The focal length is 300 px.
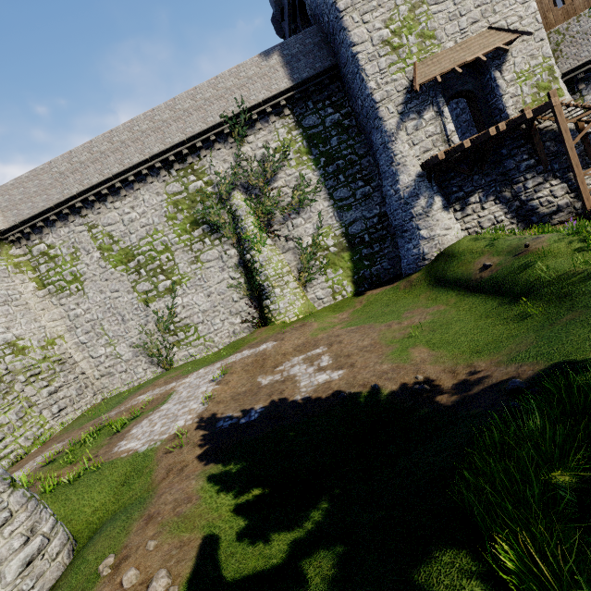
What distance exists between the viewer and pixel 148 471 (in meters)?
8.88

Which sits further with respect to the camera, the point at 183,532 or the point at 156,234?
the point at 156,234

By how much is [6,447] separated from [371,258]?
74.0 feet

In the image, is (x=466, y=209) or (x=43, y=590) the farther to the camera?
(x=466, y=209)

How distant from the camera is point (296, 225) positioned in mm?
20086

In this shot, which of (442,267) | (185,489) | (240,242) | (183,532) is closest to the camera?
(183,532)

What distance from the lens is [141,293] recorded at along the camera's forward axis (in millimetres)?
20720

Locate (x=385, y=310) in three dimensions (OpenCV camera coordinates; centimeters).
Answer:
(489, 80, 1612)

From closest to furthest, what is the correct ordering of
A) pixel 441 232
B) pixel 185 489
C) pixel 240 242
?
pixel 185 489, pixel 441 232, pixel 240 242

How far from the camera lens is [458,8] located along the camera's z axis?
1567cm

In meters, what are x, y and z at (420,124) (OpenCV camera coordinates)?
(6.94, -9.50, 16.43)

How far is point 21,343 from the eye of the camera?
18373 millimetres

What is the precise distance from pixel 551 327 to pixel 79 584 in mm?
11416

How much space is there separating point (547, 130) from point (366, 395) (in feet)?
61.5

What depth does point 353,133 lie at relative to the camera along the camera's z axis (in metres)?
19.3

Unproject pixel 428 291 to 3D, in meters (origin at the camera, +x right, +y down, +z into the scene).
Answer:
(6.87, -0.19, 15.27)

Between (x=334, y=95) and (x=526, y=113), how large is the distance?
10.7 metres

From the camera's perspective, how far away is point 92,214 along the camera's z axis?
20020mm

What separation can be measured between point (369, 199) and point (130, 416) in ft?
61.6

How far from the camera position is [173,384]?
1667 cm

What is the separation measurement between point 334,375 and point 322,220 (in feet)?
40.1

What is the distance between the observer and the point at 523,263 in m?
10.8
